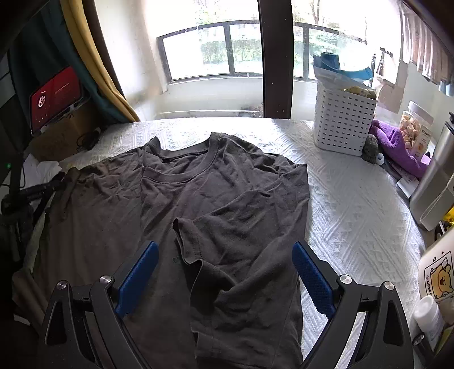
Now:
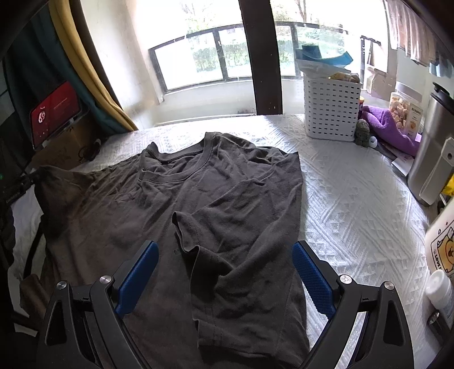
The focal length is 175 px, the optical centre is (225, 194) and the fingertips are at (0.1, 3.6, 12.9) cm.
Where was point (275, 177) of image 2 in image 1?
[282, 190]
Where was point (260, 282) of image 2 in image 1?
[262, 299]
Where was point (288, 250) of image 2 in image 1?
[291, 269]
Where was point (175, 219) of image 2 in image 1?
[176, 226]
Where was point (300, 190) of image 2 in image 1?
[306, 206]
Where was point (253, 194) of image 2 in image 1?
[258, 205]
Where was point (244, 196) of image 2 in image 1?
[249, 207]
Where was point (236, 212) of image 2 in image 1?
[240, 224]
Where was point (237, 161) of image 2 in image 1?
[242, 167]
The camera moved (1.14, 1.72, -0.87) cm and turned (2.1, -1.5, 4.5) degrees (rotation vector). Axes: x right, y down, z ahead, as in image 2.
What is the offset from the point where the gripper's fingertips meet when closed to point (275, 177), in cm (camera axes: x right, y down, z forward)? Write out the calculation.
Same point in image 1: (282, 190)
Lens distortion: small
With the camera's turn undone = (282, 190) rotated by (-2.1, 1.5, -4.5) degrees = (287, 192)
Disparity in y = 192 - 177 = 15 px
Pixels from centre = 192 - 194 = -2 px
Depth = (focal length * move down - pixels from centre * move ahead) / disparity = (175 * 1.72 - (-2) * (-0.87)) / 15 = (301 - 1.74) / 15 = 299.26 / 15 = 20.0 cm
Right of the camera ≈ 5.9 cm
Down from the camera ≈ -2.0 cm
From the fingertips = (right, down, depth) - fingertips = (5.9, -2.0, 20.0) - (0.1, 3.6, 12.9) = (5.8, -5.6, 7.1) cm
Would closing now pinch that exact spot? no
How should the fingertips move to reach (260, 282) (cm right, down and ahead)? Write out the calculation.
Same point in image 1: (262, 299)
Lens distortion: too large to triangulate
Depth ≈ 13.4 cm
Right of the camera ≈ 3.0 cm
Down from the camera ≈ 7.4 cm
From the fingertips = (right, down, depth) - fingertips = (3.0, 7.4, 13.4) - (0.1, 3.6, 12.9) = (2.9, 3.8, 0.5) cm
Would closing now pinch that exact spot? no
